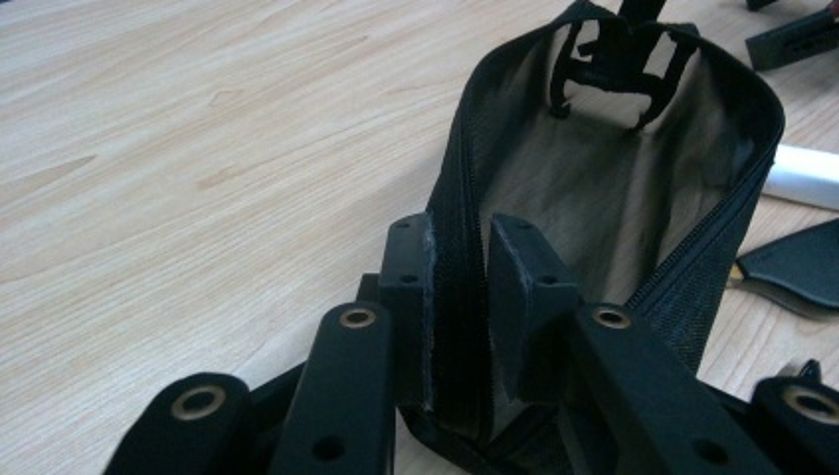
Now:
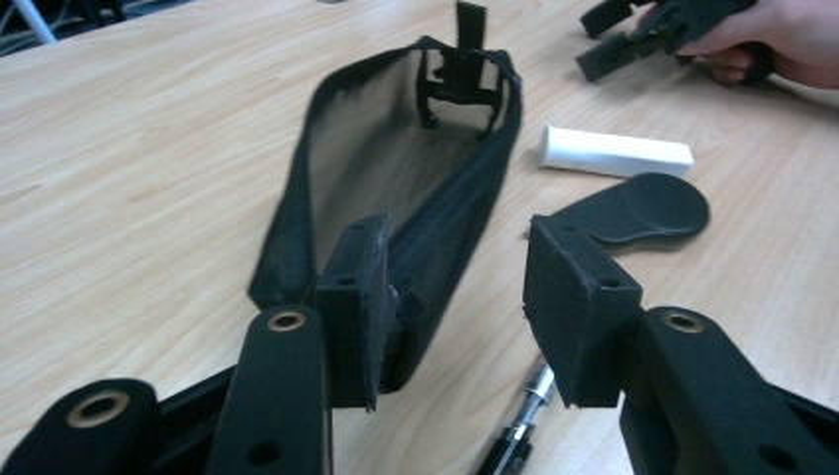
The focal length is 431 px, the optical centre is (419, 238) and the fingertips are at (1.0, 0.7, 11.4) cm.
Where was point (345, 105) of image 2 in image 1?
[498, 95]
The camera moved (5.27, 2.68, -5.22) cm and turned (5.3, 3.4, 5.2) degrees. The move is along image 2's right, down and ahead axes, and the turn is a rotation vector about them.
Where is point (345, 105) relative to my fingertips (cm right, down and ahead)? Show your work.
Same point in image 1: (498, 95)
Lens distortion: small
Without the rotation = (498, 95) rotated by (-5.3, -3.4, -5.2) degrees = (459, 134)
Disparity in x = 459 - 345 = 114 px
Pixels from centre = 459 - 419 = 40 px
Depth = (focal length * move right - pixels from centre * move ahead) / disparity = (431 * 5.27 - 40 * (-5.22)) / 114 = (2271.37 - (-208.8)) / 114 = 2480.17 / 114 = 21.8 cm
Right of the camera = (x - centre x) * depth / focal length = (345 - 419) * 21.8 / 431 = -3.7 cm
Down from the camera = (y - centre y) * depth / focal length = (105 - 238) * 21.8 / 431 = -6.7 cm
From the fingertips = (right, down, depth) - fingertips = (-3.7, -6.7, 21.8) - (1.0, 0.7, 11.4) = (-4.7, -7.4, 10.4) cm
If I closed now, would that point be between the fingertips? no
